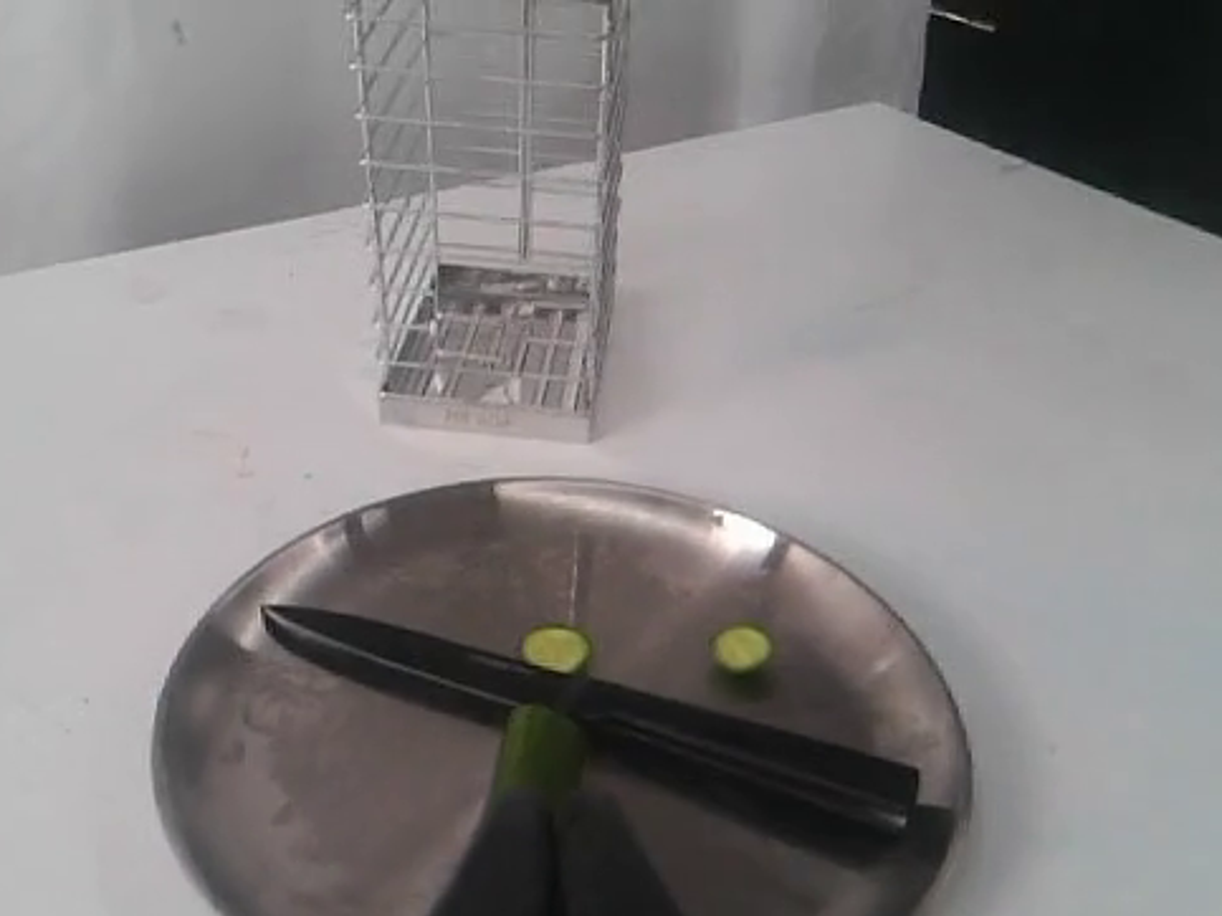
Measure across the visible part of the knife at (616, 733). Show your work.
Physical size ≈ 22.3 cm
Opposite edges: (269, 634), (906, 816)
Size in pixels = √((906 − 269)² + (816 − 634)²) = 662 px
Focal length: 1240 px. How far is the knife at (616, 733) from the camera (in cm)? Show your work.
Distance = focal length × physical size / size in pixels = 1240 × 22.3 / 662 = 41.8 cm
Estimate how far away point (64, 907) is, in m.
0.35
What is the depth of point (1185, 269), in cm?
76.8
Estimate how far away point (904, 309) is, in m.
0.71
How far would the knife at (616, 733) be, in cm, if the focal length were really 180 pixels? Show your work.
Distance = focal length × physical size / size in pixels = 180 × 22.3 / 662 = 6.1 cm
